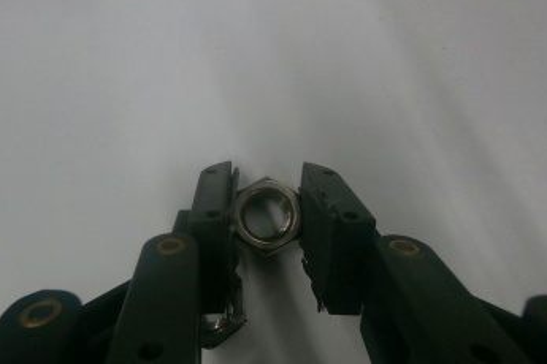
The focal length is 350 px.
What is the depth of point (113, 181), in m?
0.117
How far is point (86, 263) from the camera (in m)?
0.111
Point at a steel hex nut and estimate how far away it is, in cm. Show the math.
Pixel: (267, 209)
Opposite edges: (250, 185), (284, 244)
Apparent size = sqrt((284 - 250)**2 + (244 - 185)**2) = 68 px
Real size ~ 1.7 cm
Depth = focal length * real size / apparent size = 350 * 1.7 / 68 = 8.8 cm
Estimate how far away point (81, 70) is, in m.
0.126
